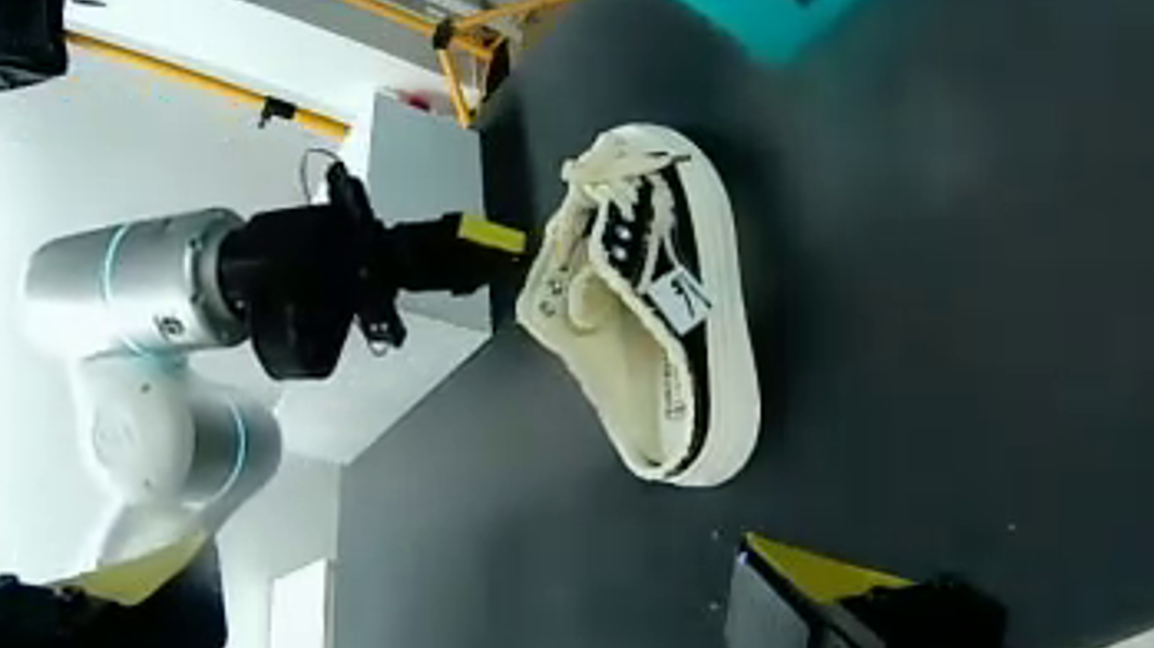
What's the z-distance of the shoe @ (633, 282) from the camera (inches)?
14.6 in.
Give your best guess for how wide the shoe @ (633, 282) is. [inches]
5.1 in.
